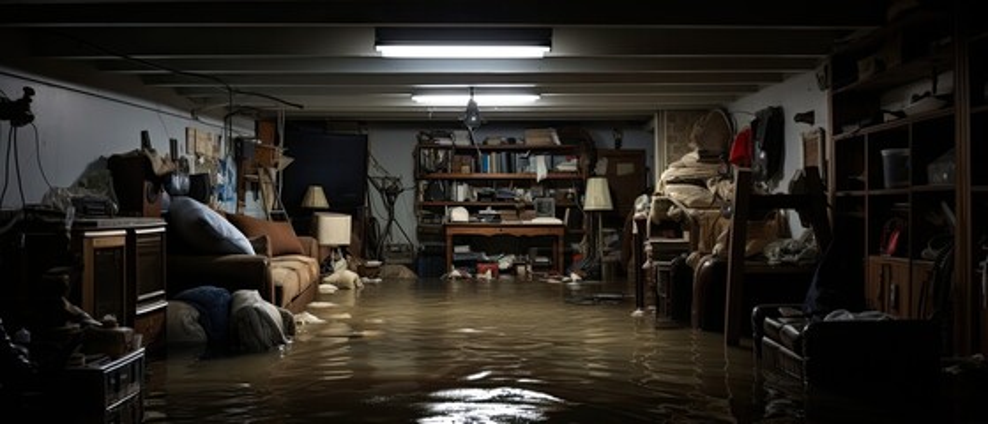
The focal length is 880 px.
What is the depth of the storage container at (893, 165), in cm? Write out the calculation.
Edge pixels: (895, 148), (895, 187)
True span ≈ 24.7 cm
Apparent span = 187 - 148 = 39 px
Distance from the camera = focal length * true span / apparent span = 880 * 24.7 / 39 = 557.3 cm
